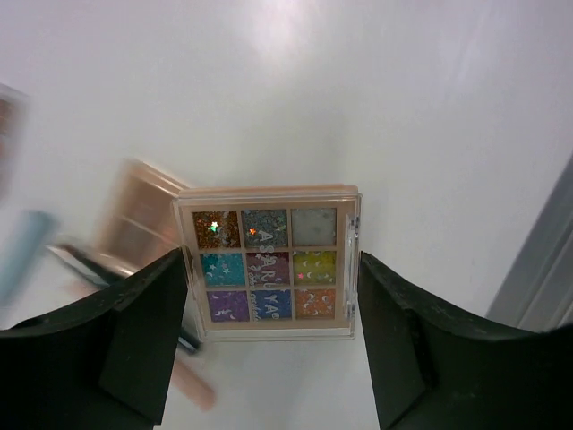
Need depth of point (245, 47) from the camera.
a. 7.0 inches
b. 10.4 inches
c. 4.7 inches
a.
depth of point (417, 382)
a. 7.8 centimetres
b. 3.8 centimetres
a.
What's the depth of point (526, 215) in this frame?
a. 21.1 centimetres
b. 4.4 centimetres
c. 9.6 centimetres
a.
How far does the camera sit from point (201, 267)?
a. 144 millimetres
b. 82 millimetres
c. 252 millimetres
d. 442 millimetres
a.
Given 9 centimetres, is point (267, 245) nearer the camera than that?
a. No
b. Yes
a.
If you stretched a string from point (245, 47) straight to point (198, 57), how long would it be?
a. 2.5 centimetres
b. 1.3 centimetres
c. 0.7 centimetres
a.
